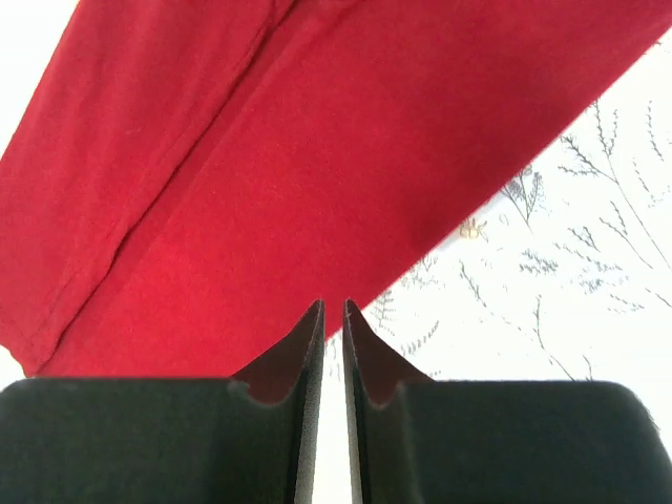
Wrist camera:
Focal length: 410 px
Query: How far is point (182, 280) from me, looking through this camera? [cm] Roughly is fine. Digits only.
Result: 27
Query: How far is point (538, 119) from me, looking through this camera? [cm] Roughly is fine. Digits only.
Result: 18
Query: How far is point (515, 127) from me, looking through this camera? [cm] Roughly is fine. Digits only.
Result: 18
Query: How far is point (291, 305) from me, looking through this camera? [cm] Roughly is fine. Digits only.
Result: 25
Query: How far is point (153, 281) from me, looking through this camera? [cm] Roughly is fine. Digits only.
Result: 28
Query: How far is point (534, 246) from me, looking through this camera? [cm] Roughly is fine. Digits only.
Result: 20
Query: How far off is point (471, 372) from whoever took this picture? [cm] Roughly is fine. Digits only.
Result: 22
